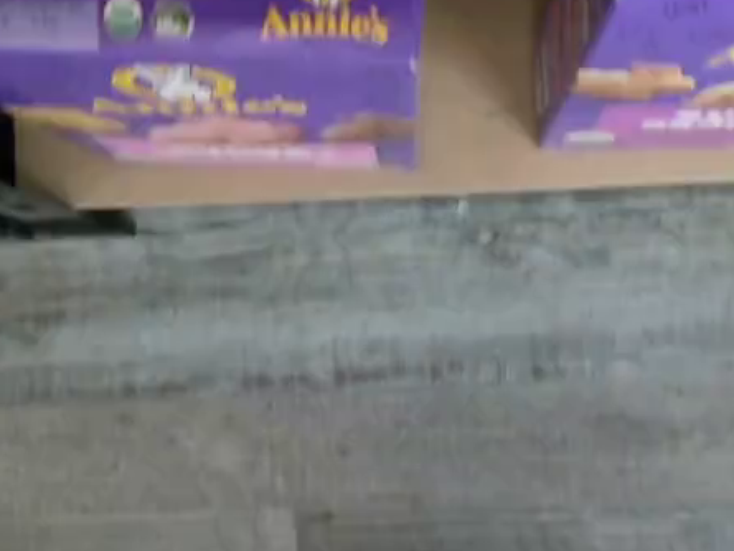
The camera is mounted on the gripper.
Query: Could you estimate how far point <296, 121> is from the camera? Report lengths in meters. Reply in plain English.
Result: Point <296, 121> lies at roughly 0.321 m from the camera.
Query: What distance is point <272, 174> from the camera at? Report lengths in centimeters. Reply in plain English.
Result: Relative to the camera, point <272, 174> sits at a depth of 44.2 cm.
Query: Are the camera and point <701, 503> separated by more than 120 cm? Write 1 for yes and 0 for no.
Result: 0
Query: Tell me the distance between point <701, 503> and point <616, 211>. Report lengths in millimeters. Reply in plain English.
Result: The distance separating point <701, 503> and point <616, 211> is roughly 149 mm.
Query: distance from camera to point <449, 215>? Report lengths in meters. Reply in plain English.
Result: From the viewpoint of this photo, point <449, 215> is 0.510 m away.
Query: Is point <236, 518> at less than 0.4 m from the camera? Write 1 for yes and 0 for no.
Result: 0
